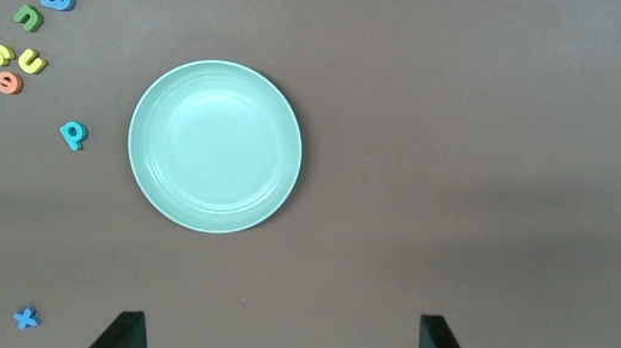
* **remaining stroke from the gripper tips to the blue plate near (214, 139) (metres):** 0.388
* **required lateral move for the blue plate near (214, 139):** left
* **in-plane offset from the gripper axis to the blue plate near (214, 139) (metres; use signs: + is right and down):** (-0.106, -0.035)
